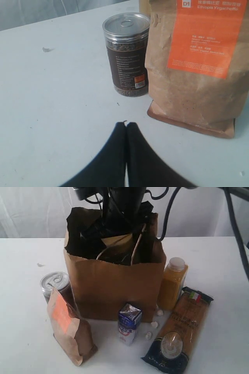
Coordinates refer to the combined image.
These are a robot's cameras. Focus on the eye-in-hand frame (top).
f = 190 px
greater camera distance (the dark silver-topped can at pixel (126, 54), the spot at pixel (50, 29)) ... spot at pixel (50, 29)
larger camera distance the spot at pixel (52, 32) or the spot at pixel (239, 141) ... spot at pixel (52, 32)
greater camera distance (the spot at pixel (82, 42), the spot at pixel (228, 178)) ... spot at pixel (82, 42)
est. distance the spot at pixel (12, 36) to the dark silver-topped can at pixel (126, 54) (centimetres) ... 49.1
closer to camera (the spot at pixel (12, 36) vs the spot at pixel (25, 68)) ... spot at pixel (25, 68)
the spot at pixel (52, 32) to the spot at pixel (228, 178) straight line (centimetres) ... 55.9
